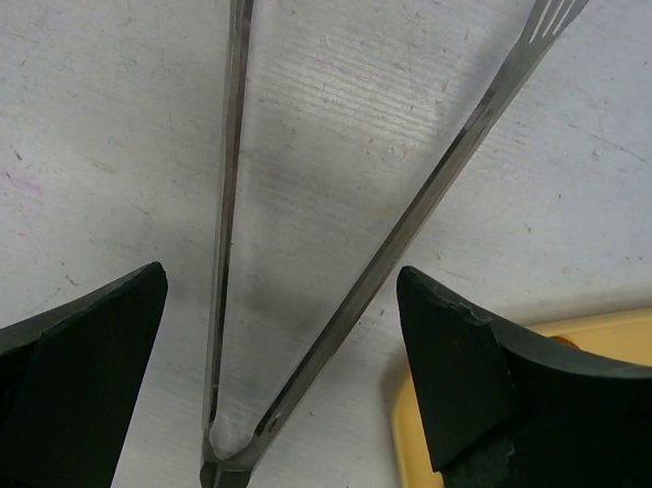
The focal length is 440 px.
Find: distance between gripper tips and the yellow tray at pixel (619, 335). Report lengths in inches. It measures 5.8 inches.
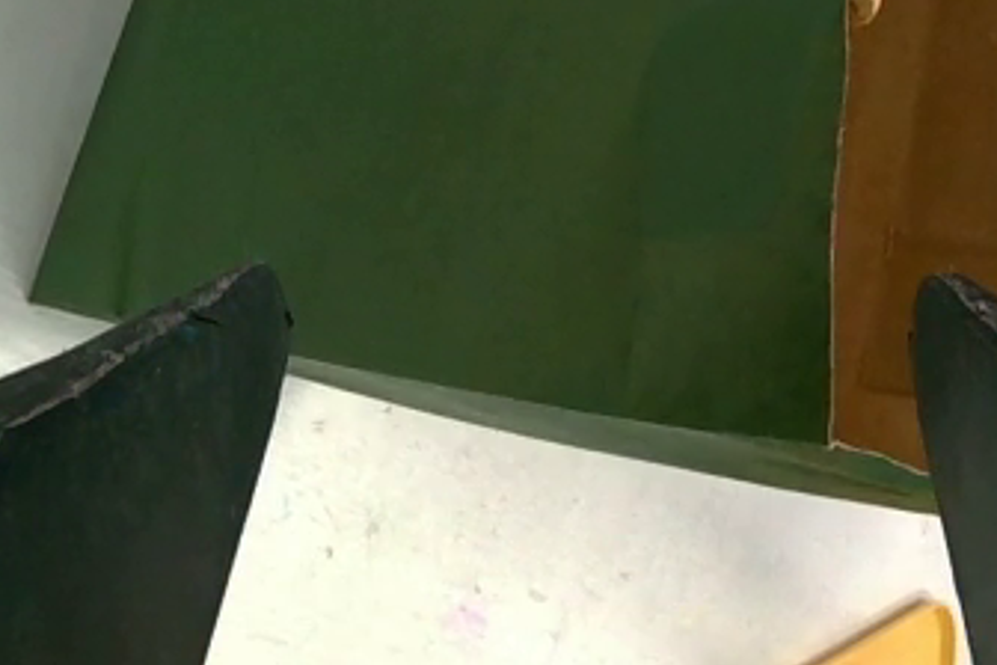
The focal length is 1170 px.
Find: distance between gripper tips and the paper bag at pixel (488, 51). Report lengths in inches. It measures 4.0 inches.
